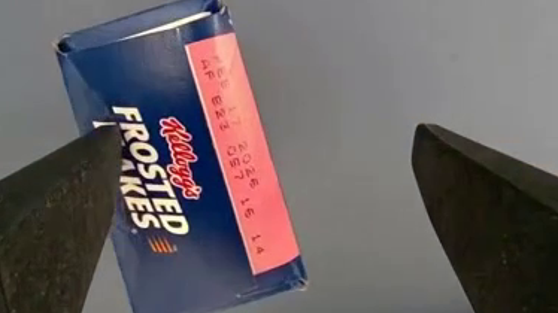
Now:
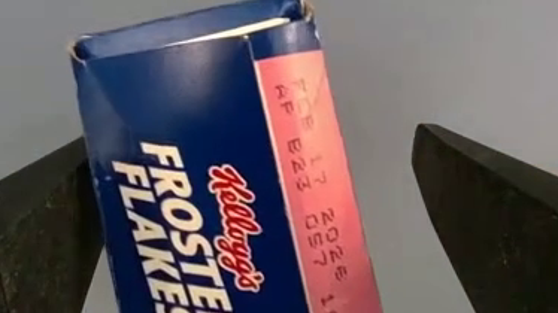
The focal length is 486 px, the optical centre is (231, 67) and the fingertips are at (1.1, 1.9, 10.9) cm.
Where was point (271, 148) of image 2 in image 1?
[200, 103]
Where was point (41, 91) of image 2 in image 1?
[27, 78]
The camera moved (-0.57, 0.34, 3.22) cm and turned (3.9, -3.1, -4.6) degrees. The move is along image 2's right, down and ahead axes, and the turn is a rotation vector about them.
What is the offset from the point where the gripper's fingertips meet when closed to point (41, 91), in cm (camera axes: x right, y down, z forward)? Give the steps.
In image 1: (27, 78)
Lens distortion: small
Without the rotation = (27, 78) rotated by (-3.9, 3.1, 4.6) degrees = (55, 96)
Parallax in x = 55 - 41 = 14 px
Pixels from centre = 55 - 231 = -176 px
Depth = (focal length * move right - pixels from centre * move ahead) / parallax = (486 * (-0.57) - (-176) * 3.22) / 14 = (-277.02 - (-566.72)) / 14 = 289.7 / 14 = 20.7 cm
Right of the camera = (x - centre x) * depth / focal length = (41 - 231) * 20.7 / 486 = -8.1 cm
Down from the camera = (y - centre y) * depth / focal length = (91 - 67) * 20.7 / 486 = 1.0 cm
Offset = (right, down, depth) - fingertips = (-8.1, 1.0, 20.7) - (1.1, 1.9, 10.9) = (-9.2, -0.9, 9.8) cm
Between the fingers? no
